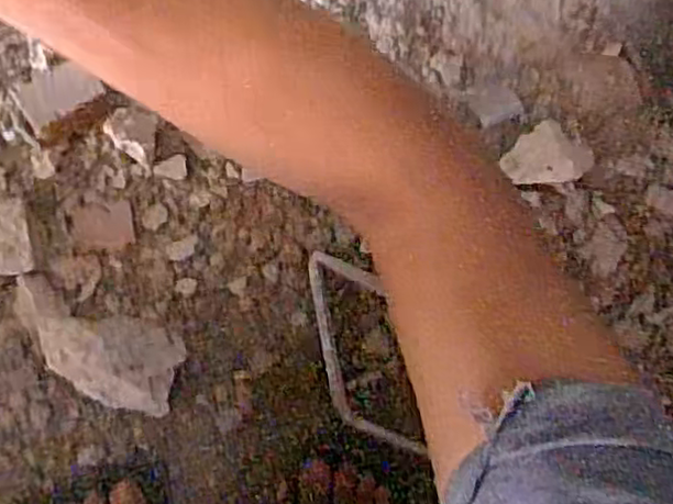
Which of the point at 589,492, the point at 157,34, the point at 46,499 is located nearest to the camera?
the point at 589,492

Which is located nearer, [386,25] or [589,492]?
[589,492]

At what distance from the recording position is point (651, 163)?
0.664 metres

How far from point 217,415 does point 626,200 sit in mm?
418

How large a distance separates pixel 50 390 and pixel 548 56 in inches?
21.32

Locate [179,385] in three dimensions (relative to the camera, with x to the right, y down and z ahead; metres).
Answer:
(-0.138, 0.118, 0.680)

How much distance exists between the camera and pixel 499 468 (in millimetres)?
256

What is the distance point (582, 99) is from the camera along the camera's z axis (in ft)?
2.224

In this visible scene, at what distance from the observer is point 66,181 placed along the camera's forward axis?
667mm

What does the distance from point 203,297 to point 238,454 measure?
0.141 meters

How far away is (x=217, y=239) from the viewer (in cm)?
67.6

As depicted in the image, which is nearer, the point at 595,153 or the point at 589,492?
the point at 589,492

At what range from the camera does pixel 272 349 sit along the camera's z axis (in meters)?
0.676

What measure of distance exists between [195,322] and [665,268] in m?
0.433

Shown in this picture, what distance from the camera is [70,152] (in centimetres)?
66.7

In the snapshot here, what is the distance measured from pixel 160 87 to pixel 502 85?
1.510 ft

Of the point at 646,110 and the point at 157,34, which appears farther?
the point at 646,110

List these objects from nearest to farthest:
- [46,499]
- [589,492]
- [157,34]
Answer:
[589,492], [157,34], [46,499]

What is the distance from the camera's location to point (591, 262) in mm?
670

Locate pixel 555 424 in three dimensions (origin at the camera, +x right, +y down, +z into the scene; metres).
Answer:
(0.077, 0.060, 0.258)

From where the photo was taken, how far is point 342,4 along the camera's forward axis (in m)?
0.678

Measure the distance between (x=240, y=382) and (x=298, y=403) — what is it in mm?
55

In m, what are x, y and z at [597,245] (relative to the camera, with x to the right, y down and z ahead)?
(0.240, -0.006, 0.668)
